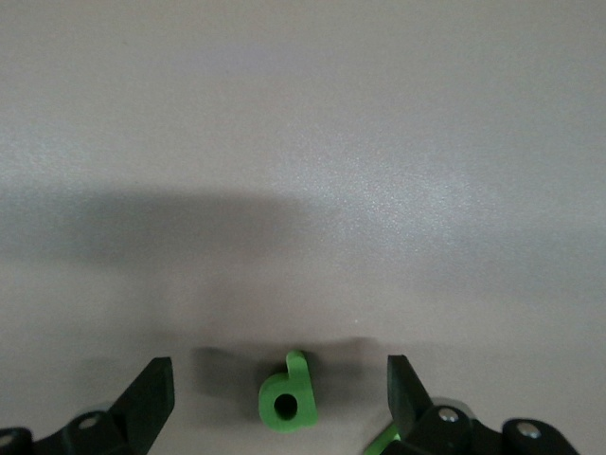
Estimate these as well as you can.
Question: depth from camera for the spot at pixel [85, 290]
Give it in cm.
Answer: From the viewpoint of this photo, the spot at pixel [85, 290] is 15.7 cm away.

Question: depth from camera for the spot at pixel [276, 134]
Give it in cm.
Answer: From the viewpoint of this photo, the spot at pixel [276, 134] is 15.9 cm away.

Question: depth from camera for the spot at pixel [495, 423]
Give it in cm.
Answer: From the viewpoint of this photo, the spot at pixel [495, 423] is 17.3 cm away.

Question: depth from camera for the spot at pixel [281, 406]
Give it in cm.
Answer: From the viewpoint of this photo, the spot at pixel [281, 406] is 16.2 cm away.

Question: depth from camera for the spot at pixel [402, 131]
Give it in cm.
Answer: From the viewpoint of this photo, the spot at pixel [402, 131] is 16.3 cm away.

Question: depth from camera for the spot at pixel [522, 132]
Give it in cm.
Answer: From the viewpoint of this photo, the spot at pixel [522, 132] is 16.6 cm away.

